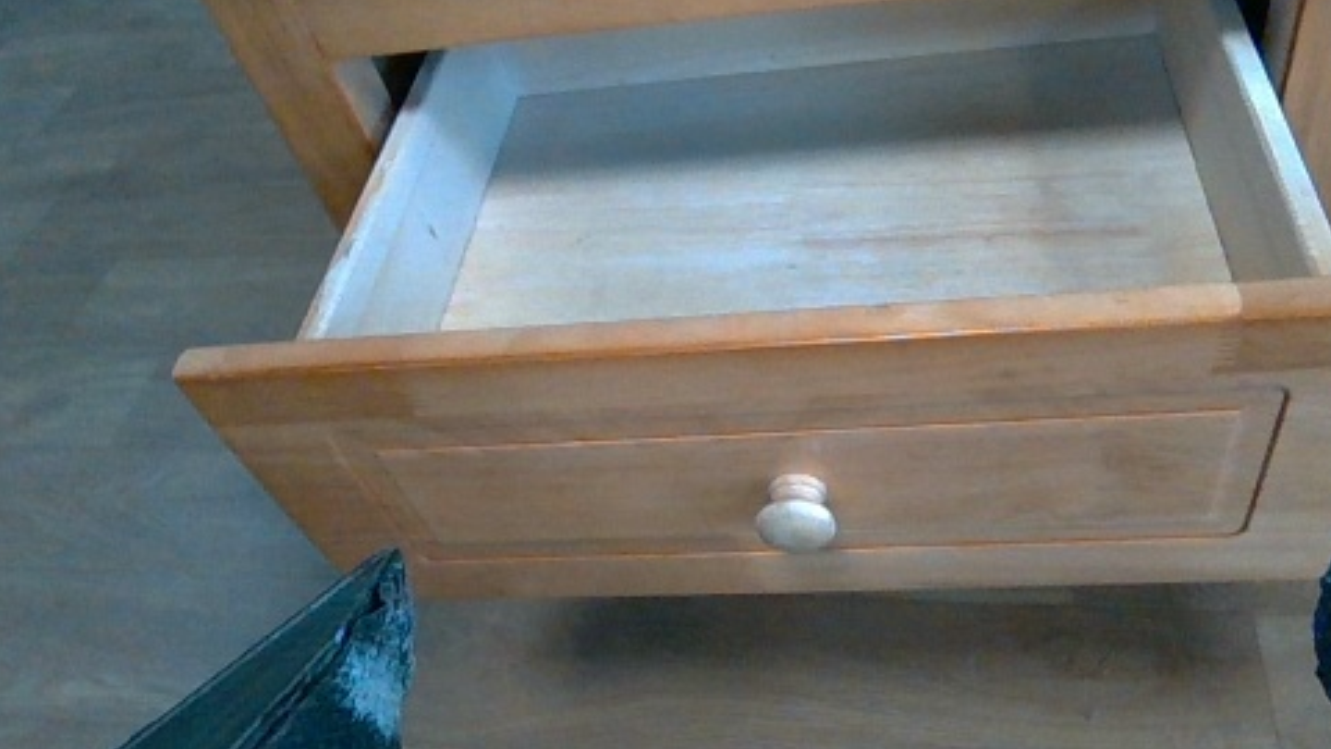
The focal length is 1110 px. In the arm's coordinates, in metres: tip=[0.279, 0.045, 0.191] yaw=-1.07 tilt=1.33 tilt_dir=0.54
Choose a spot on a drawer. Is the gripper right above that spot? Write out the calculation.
Drawer: at (974, 461)
Going straight down, the gripper lands: below the image
Offset right in the image ≈ 0.026 m
Offset up in the image ≈ 0.158 m
Image right, in the arm's axes = (cos(yaw), sin(yaw)) = (cos(-1.07), sin(-1.07)) = (0.480, -0.877)
Image up, in the arm's axes = (-sin(yaw), cos(yaw)) = (0.877, 0.480)
Move = offset right × image right + offset up × image up = 0.026 × (0.480, -0.877) + 0.158 × (0.877, 0.480) = (0.151, 0.053) m
Goal = tip + move = (0.279, 0.045) + (0.151, 0.053) = (0.430, 0.098) m
Length of the move = √(0.151² + 0.053²) = 0.160 m
Lined up (within 0.02 m)? 0.160 ≥ 0.02, so no
